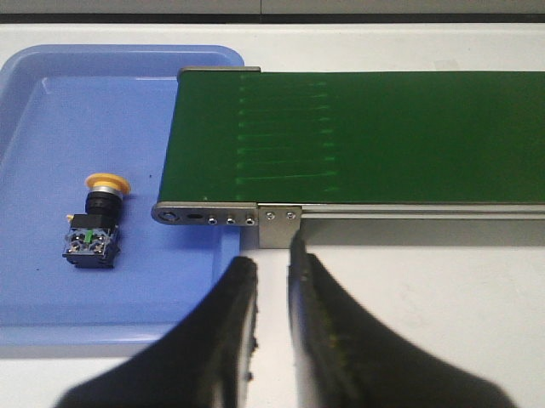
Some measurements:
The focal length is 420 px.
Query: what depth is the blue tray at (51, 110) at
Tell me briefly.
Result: About 45.8 centimetres from the camera.
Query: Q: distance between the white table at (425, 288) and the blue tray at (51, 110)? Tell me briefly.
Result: About 41.8 centimetres apart.
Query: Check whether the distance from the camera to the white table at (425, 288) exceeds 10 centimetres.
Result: yep
